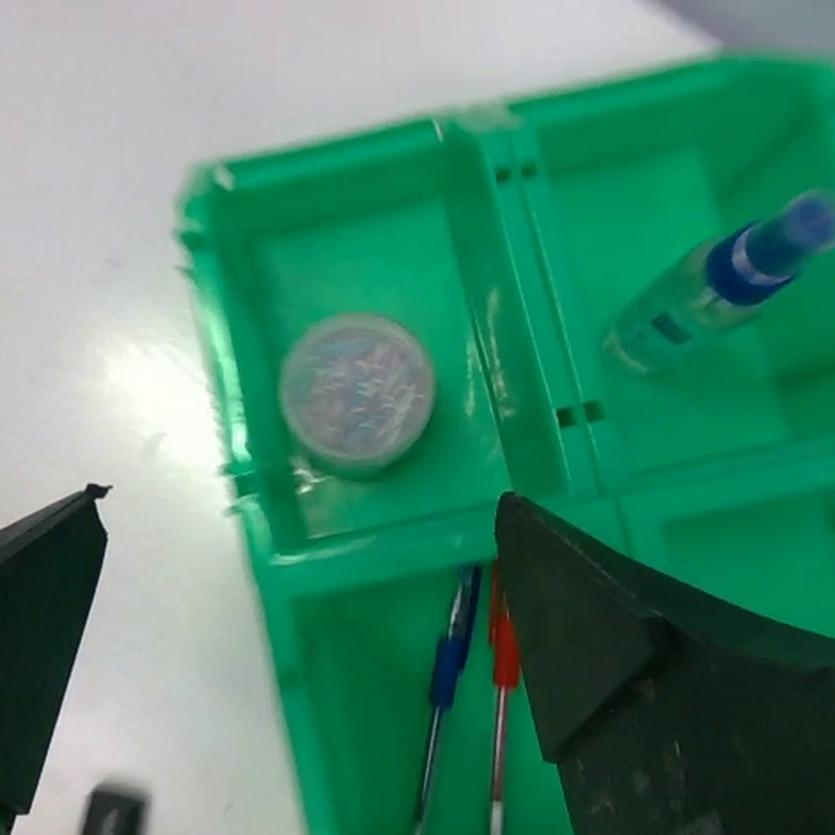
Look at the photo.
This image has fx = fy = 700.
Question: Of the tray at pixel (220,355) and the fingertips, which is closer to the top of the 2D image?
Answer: the tray at pixel (220,355)

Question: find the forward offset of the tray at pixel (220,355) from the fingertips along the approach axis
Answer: 90 mm

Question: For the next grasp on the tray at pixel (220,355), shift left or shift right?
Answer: left

